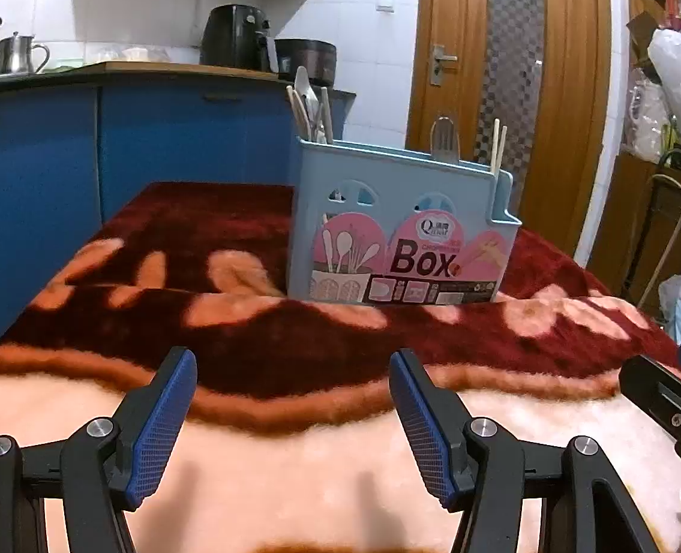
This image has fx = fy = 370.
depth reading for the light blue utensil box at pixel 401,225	0.26 metres.
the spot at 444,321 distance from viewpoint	0.27 metres.
